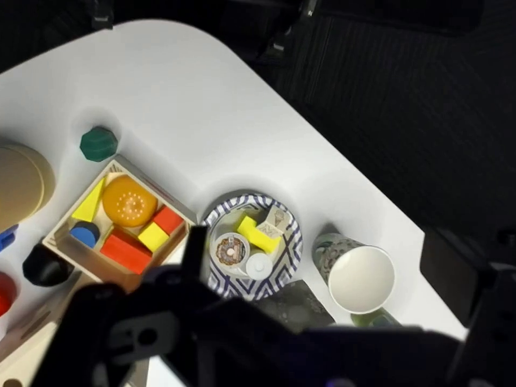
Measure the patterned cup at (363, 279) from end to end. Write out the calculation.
Real span ≈ 10.6 cm
Endpoints: (314, 262), (392, 289)
Apparent span = √((392 - 314)² + (289 - 262)²) = 83 px
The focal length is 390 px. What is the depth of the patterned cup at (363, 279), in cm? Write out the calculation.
Depth = focal length · real span / apparent span = 390 · 10.6 / 83 = 49.8 cm
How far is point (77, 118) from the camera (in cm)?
50.0
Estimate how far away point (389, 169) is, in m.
1.469
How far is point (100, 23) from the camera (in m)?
0.423
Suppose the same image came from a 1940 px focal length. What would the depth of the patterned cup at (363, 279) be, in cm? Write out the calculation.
Depth = focal length · real span / apparent span = 1940 · 10.6 / 83 = 247.8 cm
